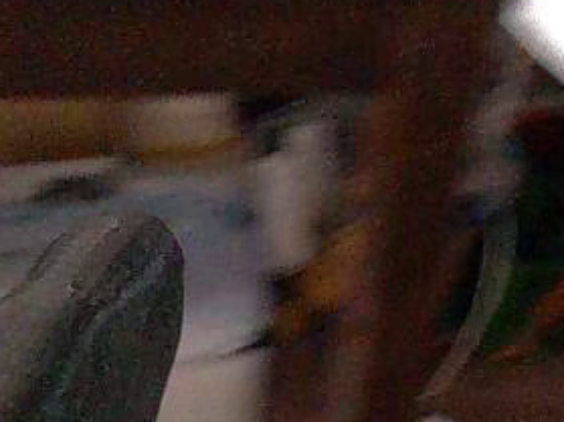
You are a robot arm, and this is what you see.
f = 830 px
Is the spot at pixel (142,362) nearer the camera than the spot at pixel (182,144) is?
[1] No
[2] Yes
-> 2
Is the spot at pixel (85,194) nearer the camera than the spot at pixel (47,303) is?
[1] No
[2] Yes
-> 1
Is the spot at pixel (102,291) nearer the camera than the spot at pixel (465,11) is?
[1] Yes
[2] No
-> 1
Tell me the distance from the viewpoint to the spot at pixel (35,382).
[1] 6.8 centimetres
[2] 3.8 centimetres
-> 1
